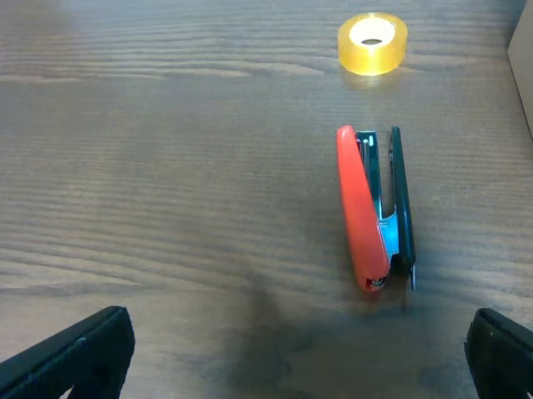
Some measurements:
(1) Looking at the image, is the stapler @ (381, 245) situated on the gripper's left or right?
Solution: right
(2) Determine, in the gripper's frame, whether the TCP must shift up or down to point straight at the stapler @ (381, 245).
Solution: down
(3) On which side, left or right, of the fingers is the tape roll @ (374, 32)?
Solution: right
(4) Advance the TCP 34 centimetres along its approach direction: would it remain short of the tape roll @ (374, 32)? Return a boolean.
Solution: false
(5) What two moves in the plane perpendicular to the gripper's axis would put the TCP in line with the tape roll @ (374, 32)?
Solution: right: 6.0 centimetres; up: 6.7 centimetres
